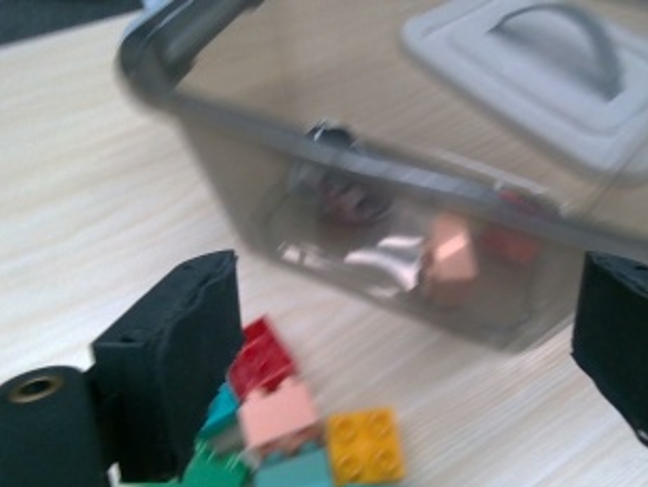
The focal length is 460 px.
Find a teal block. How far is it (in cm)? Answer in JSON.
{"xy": [292, 481], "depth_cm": 19.2}
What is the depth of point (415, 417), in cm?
23.5
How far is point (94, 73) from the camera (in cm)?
38.1
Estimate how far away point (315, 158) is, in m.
0.156
